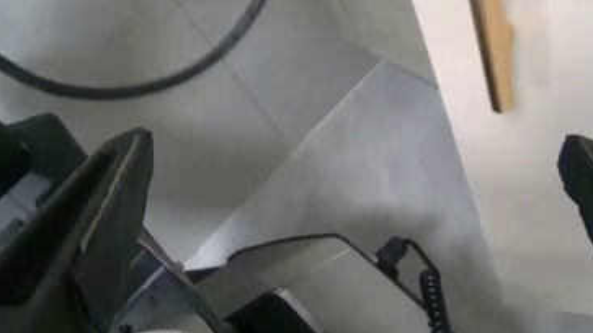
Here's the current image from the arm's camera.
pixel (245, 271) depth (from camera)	79.8 cm
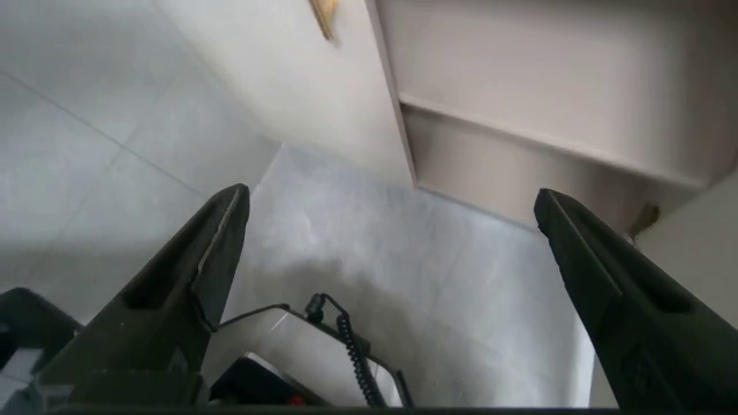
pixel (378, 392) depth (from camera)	70.9 cm
